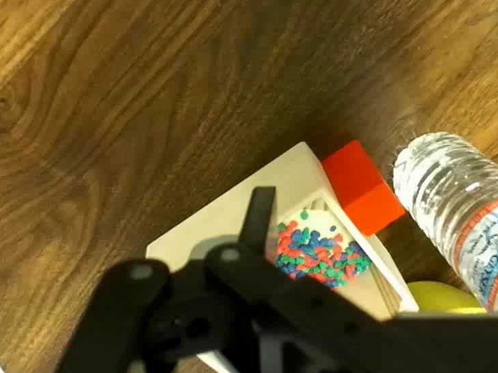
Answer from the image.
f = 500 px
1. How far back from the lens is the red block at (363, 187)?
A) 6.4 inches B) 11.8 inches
B)
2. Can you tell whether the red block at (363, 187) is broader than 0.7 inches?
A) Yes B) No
A)
